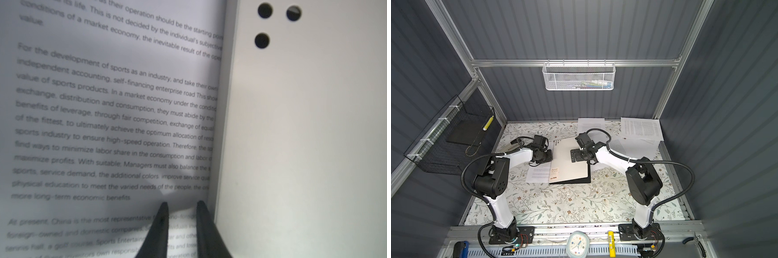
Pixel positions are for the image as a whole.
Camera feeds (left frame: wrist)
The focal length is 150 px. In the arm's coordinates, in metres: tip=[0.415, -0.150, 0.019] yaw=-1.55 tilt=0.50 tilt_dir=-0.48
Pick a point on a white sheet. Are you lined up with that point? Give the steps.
White sheet: pixel (107, 107)
Spot straight below the gripper: (179, 208)
Offset right in the image ≈ -0.042 m
Offset up in the image ≈ 0.060 m
Image right, in the arm's axes = (cos(yaw), sin(yaw)) = (cos(-1.55), sin(-1.55)) = (0.021, -1.000)
Image up, in the arm's axes = (-sin(yaw), cos(yaw)) = (1.000, 0.021)
Move = offset right × image right + offset up × image up = -0.042 × (0.021, -1.000) + 0.060 × (1.000, 0.021) = (0.059, 0.043) m
Goal = tip + move = (0.415, -0.150) + (0.059, 0.043) = (0.474, -0.107) m
Length of the move = √(0.059² + 0.043²) = 0.073 m
Lined up (within 0.02 m)? 0.073 ≥ 0.02, so no
